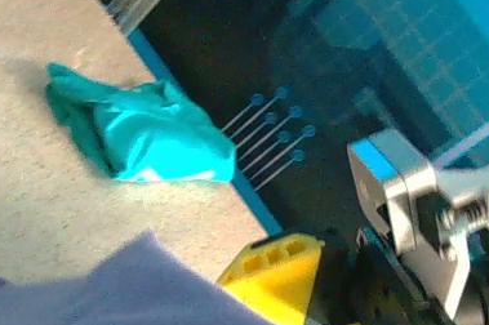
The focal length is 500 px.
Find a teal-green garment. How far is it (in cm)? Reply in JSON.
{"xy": [143, 133], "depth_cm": 55.1}
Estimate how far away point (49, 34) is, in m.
0.622
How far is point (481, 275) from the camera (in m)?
0.258
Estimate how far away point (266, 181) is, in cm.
81.4
